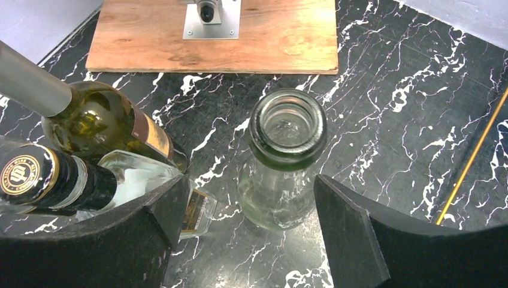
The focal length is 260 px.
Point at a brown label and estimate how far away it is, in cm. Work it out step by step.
Position in the image: (194, 211)
Edge pixels: (188, 231), (200, 193)
Size in the image = sqrt((200 - 188)**2 + (231 - 193)**2) = 40 px
True size ~ 4.4 cm
Distance from the camera = focal length * true size / size in the image = 260 * 4.4 / 40 = 28.6 cm
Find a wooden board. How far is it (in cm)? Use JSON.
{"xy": [284, 44], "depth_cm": 44.4}
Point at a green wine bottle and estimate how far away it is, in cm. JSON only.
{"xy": [96, 124], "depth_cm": 20.9}
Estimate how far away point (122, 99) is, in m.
0.234
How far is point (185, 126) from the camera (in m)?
0.423
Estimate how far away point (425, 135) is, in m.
0.393
